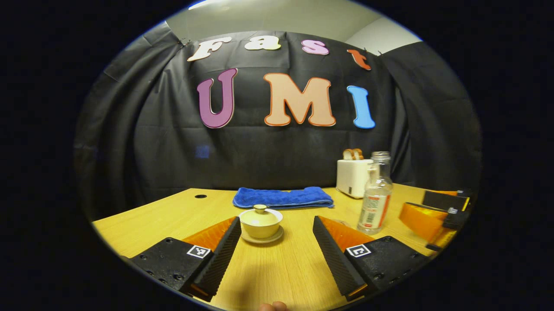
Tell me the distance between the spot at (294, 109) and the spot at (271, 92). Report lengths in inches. ~5.3 inches
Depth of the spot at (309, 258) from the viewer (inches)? Approximately 6.4 inches.
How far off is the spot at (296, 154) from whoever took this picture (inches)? About 23.7 inches.
